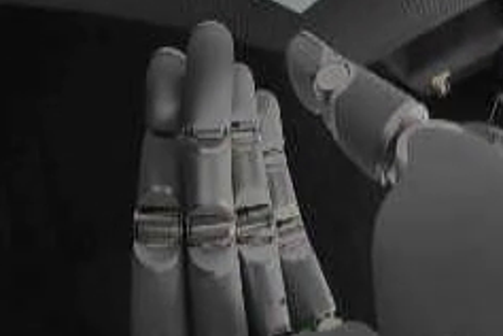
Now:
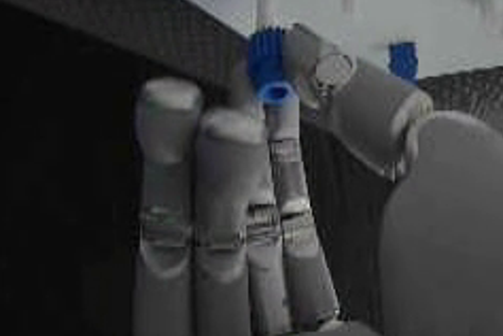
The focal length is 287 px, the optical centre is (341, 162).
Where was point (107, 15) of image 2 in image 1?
[152, 1]
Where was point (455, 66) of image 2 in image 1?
out of view
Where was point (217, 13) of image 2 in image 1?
out of view
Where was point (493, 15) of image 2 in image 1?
out of view
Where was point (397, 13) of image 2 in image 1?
out of view
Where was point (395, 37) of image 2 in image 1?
out of view
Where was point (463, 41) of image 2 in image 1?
out of view
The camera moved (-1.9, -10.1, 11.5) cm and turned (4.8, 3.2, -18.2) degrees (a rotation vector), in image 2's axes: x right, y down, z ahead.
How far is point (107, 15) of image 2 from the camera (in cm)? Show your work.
Same point in image 1: (152, 1)
Lens distortion: too large to triangulate
Estimated depth ≈ 13.2 cm
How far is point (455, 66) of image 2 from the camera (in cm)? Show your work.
Same point in image 1: out of view, so can't triangulate
Estimated depth ≈ 23.1 cm
